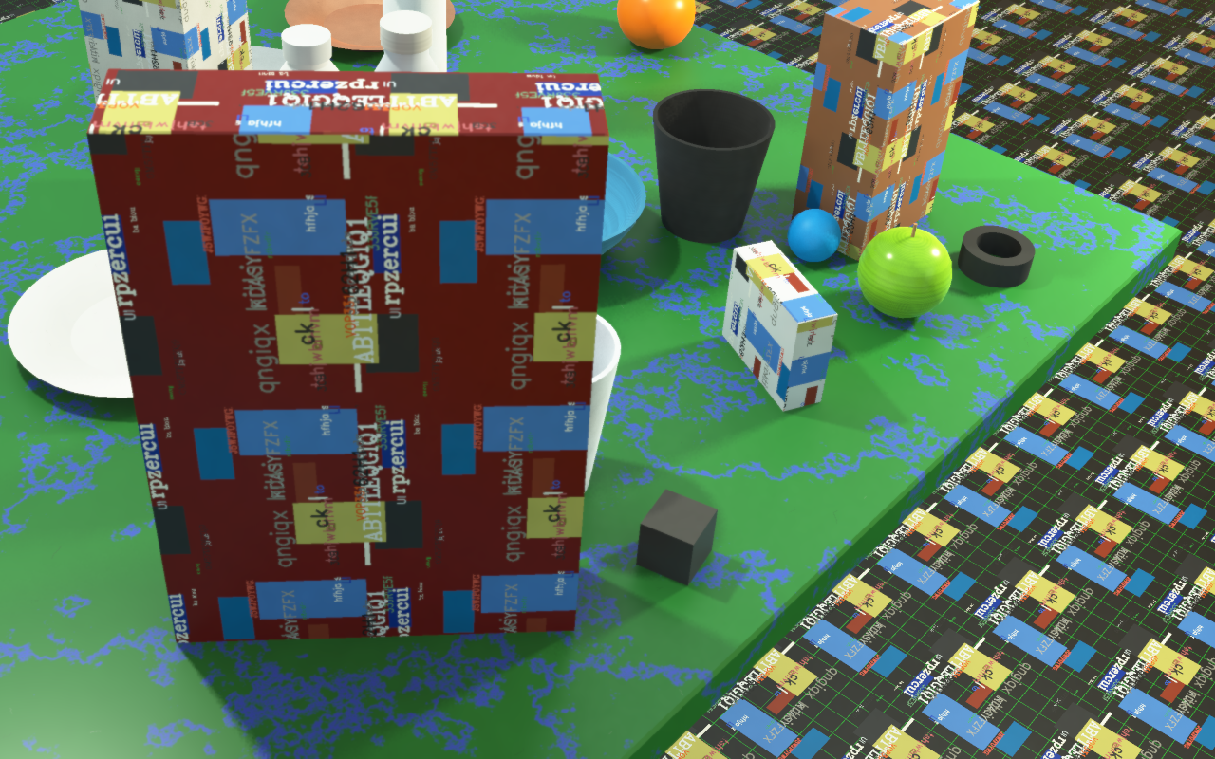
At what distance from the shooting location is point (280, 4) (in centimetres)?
134.1

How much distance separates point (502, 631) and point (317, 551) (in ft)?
0.362

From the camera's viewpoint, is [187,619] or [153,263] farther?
[187,619]

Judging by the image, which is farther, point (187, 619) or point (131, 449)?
point (131, 449)

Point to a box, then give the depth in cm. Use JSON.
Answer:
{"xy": [778, 324], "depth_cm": 92.9}

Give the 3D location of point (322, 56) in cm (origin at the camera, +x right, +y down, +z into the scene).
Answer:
(-17.5, -19.8, 93.9)

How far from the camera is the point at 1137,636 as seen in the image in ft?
5.568

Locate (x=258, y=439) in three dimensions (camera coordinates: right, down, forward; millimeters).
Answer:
(-159, 27, 696)

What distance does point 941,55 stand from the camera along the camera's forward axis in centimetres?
102.7

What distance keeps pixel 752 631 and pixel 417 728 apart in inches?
7.24

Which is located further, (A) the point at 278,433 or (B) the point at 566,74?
(A) the point at 278,433

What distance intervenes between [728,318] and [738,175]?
0.116 metres

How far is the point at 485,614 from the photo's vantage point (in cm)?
78.5

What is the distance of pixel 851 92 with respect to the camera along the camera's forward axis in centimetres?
102.0

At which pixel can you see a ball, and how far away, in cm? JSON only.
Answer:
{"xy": [813, 235], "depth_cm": 105.4}

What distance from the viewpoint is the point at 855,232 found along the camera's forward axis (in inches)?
42.22

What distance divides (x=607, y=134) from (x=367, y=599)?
0.287 meters

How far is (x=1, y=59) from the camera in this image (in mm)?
1235

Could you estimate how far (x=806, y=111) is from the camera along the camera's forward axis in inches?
49.16
